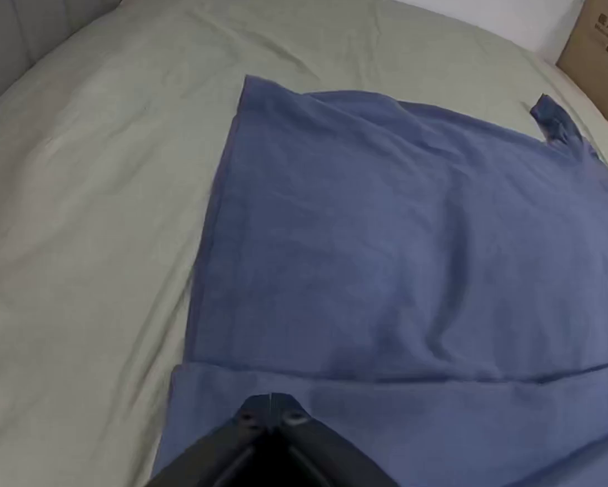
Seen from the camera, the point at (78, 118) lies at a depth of 271 mm.
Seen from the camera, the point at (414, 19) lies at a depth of 629 mm.
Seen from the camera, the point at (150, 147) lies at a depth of 248 mm.
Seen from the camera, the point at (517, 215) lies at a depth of 262 mm.
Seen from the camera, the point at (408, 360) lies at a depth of 172 mm.
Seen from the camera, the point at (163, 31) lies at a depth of 426 mm.
